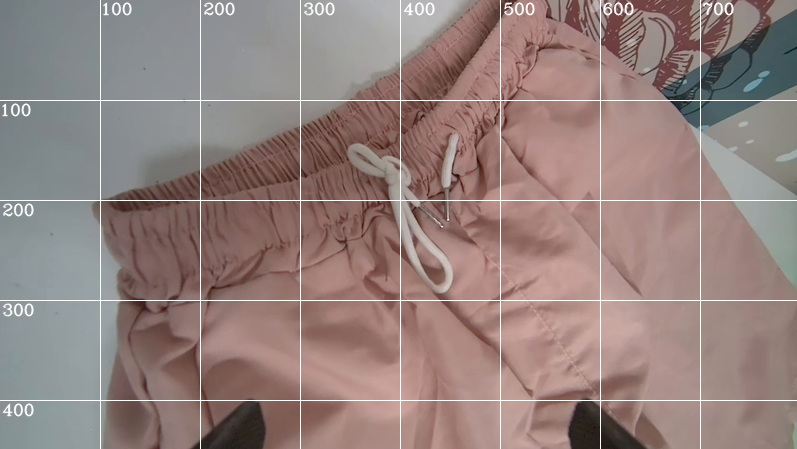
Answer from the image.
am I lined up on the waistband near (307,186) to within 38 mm nope
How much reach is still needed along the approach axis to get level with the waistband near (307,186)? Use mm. about 106 mm
